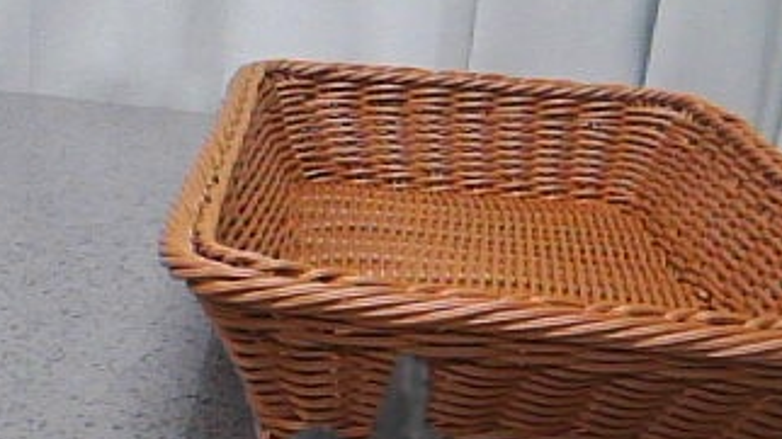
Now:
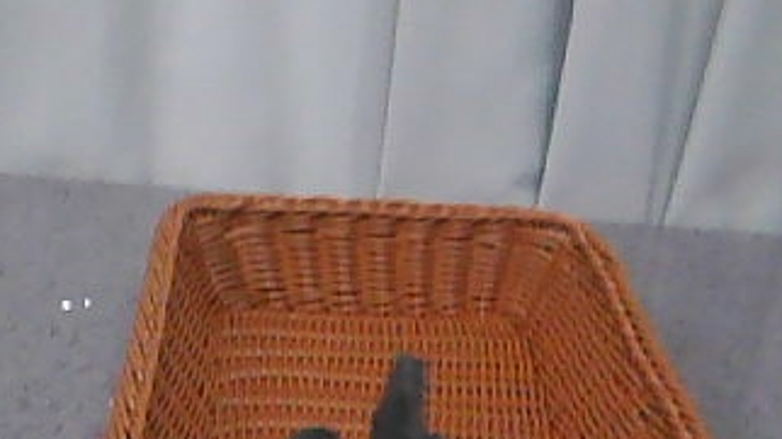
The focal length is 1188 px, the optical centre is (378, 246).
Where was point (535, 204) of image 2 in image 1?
hidden
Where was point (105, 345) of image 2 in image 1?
[174, 210]
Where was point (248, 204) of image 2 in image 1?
[332, 70]
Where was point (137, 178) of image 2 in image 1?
[205, 110]
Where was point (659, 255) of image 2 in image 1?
hidden
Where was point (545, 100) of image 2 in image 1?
[641, 28]
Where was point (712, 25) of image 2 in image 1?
out of view
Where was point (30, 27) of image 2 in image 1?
out of view
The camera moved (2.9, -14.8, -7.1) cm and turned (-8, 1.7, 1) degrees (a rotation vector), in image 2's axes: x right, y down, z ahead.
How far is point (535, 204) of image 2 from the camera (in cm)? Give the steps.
Same point in image 1: hidden, so can't triangulate
Depth ~ 85.2 cm
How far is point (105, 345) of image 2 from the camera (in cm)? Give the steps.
Same point in image 1: (174, 210)
Lens distortion: small
Corrected for the turn = (174, 210) rotated by (8, -1.7, -1) degrees = (132, 45)
Parallax in y = 45 - 345 = -300 px
Pixels from centre = 45 - 246 = -201 px
Depth = (focal length * move down - pixels from centre * move ahead) / parallax = (1188 * (-14.8) - (-201) * (-7.1)) / (-300) = (-17582.4 - 1427.1) / (-300) = -19009.5 / (-300) = 63.4 cm
